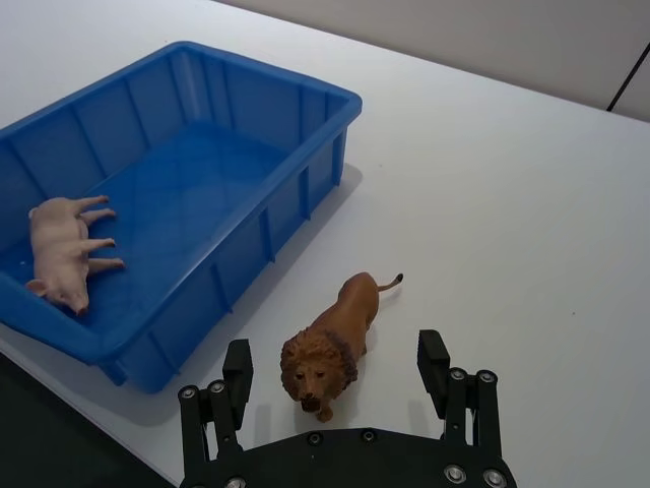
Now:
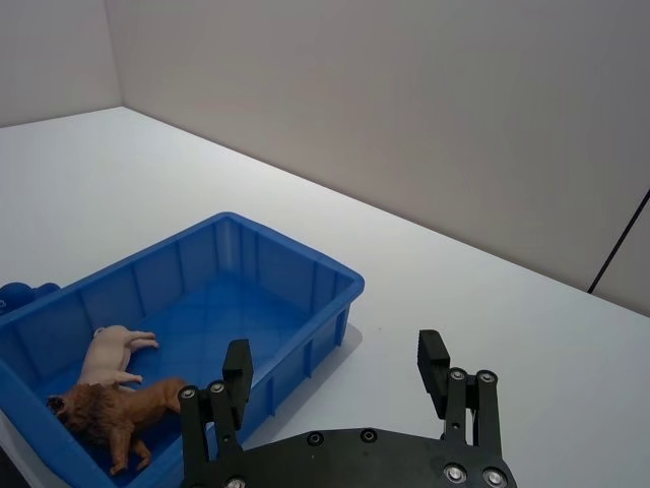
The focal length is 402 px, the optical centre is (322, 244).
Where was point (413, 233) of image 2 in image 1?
[407, 64]
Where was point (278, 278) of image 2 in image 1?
[257, 118]
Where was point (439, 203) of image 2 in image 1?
[436, 24]
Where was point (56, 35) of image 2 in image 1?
out of view
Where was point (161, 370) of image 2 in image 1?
[137, 231]
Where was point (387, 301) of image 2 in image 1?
[386, 137]
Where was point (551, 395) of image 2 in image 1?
[574, 214]
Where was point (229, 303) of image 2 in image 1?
[203, 154]
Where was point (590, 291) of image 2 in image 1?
[610, 109]
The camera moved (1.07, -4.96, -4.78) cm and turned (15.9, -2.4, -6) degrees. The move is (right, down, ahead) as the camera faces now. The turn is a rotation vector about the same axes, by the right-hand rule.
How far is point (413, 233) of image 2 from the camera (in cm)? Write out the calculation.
Match in image 1: (407, 64)
Lens distortion: small
Without the rotation = (407, 64) rotated by (-15.9, 2.4, 6) degrees = (429, 194)
Shift in y = 194 - 233 = -39 px
Pixels from centre = 194 - 244 = -50 px
Depth = (focal length * move down - pixels from centre * move ahead) / shift = (402 * (-4.96) - (-50) * (-4.78)) / (-39) = (-1993.92 - 239) / (-39) = -2232.92 / (-39) = 57.3 cm
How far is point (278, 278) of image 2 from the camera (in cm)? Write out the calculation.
Match in image 1: (257, 118)
Lens distortion: small
Without the rotation = (257, 118) rotated by (-15.9, 2.4, 6) degrees = (284, 229)
Shift in y = 229 - 278 = -49 px
Pixels from centre = 229 - 244 = -15 px
Depth = (focal length * move down - pixels from centre * move ahead) / shift = (402 * (-4.96) - (-15) * (-4.78)) / (-49) = (-1993.92 - 71.7) / (-49) = -2065.62 / (-49) = 42.2 cm
